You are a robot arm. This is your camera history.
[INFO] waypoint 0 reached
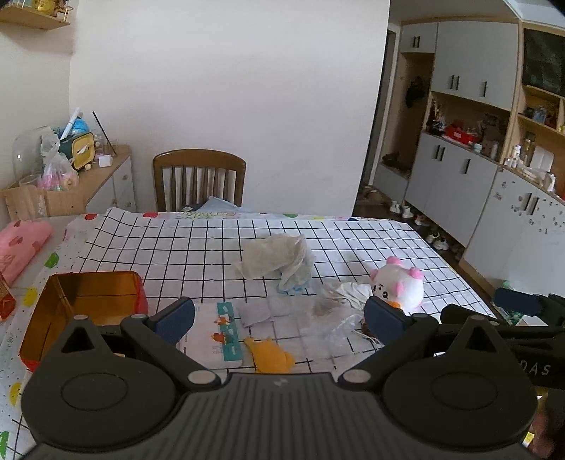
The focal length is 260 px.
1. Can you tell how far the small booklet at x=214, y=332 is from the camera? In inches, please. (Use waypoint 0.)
13.9
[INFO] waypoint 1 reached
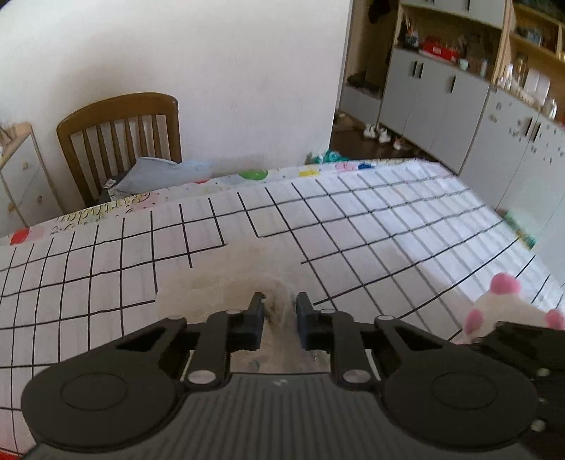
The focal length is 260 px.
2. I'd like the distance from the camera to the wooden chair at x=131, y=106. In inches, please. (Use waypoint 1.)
25.7
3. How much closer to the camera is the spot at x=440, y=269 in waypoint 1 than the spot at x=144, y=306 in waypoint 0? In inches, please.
3.9
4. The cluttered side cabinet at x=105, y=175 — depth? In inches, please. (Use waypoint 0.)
31.8
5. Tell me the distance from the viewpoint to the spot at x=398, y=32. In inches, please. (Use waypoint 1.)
65.5
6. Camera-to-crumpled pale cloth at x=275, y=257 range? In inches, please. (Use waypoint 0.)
20.0
